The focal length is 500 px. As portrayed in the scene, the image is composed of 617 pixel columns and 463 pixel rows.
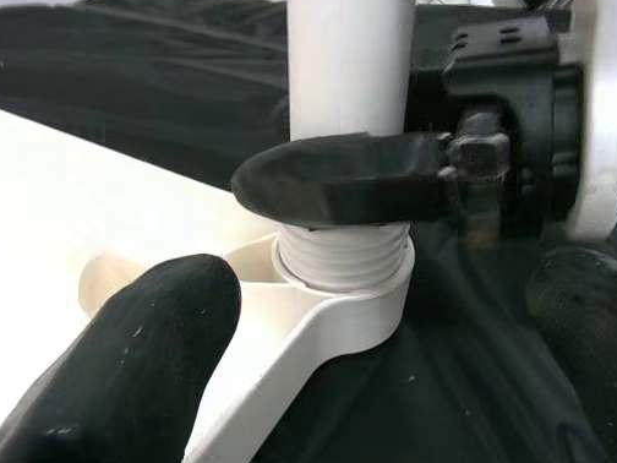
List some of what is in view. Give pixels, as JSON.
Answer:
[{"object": "white table", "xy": [22, 228]}]

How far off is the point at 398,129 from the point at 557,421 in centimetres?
11.9

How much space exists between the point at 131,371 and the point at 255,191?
90 mm

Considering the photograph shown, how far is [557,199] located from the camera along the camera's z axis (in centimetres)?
12.3

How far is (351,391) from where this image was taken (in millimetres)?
185

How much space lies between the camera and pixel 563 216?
0.126m

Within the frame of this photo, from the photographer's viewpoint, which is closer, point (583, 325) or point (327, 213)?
point (583, 325)

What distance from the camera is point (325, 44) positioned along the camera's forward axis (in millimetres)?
140

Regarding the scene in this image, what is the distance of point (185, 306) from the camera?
0.078 m

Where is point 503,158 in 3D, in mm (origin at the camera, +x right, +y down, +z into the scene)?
(47, -17, 116)

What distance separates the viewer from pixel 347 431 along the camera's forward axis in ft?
0.570

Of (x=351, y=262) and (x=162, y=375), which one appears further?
(x=351, y=262)

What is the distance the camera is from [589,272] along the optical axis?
7.9 centimetres

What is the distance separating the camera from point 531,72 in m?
0.121

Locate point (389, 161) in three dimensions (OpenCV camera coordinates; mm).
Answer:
(21, -18, 126)

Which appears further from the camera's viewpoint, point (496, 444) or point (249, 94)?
point (249, 94)

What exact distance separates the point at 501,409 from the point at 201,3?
1.652 ft

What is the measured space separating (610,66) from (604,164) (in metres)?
0.022
